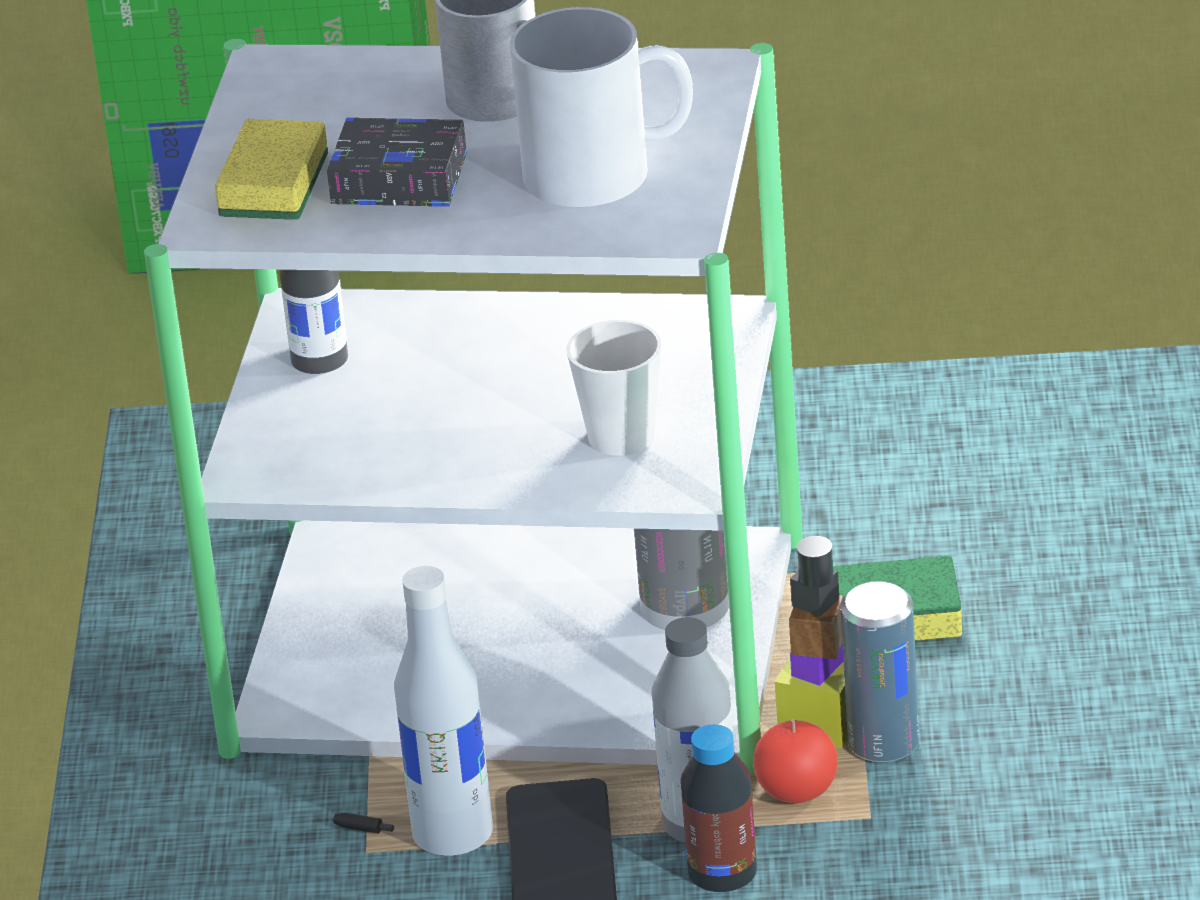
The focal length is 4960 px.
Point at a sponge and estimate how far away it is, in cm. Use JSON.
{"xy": [271, 169], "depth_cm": 351.0}
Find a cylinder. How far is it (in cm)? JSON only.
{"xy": [815, 561], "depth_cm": 362.3}
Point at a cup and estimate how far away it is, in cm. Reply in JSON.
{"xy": [617, 383], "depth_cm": 357.0}
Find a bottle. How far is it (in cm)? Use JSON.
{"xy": [314, 320], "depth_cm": 370.6}
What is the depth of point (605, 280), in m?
5.92
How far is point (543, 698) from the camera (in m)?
3.75
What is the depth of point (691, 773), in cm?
352.8
